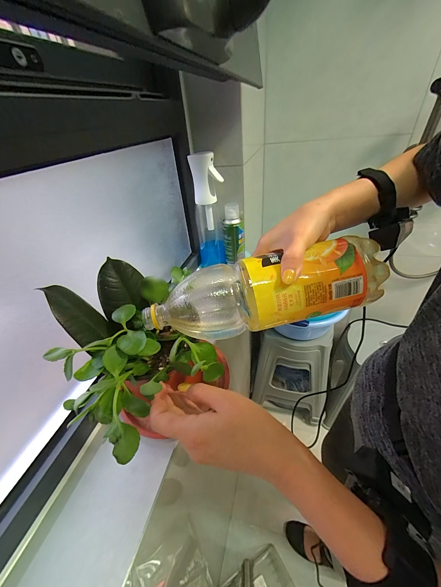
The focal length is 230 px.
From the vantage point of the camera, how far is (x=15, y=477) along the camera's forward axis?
257mm

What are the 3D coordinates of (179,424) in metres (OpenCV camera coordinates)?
(-0.035, 0.113, 0.201)

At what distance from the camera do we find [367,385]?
14.37 inches

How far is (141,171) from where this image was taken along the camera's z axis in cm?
39.6

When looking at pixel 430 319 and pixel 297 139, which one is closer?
pixel 430 319

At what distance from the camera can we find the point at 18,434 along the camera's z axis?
431mm

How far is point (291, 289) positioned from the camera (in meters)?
0.244

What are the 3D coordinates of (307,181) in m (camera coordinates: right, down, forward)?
(0.307, -0.397, 0.830)

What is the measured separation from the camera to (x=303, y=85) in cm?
68.9

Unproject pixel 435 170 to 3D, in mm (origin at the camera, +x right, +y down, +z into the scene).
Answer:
(256, -148, 280)

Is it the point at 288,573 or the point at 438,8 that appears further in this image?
the point at 288,573

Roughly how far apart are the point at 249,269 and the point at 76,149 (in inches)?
14.43

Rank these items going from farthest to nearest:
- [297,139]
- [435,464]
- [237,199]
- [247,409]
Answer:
[297,139]
[237,199]
[435,464]
[247,409]

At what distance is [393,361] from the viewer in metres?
0.355

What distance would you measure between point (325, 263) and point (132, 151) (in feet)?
1.107

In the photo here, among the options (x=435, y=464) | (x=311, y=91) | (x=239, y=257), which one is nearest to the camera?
(x=435, y=464)

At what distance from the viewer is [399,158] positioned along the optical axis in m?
0.318

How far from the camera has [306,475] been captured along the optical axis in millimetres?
179

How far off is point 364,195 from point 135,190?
13.33 inches

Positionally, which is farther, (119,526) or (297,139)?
(297,139)

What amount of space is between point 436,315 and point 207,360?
25.4cm

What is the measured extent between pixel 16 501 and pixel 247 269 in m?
0.350

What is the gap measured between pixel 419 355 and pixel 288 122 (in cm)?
78.4
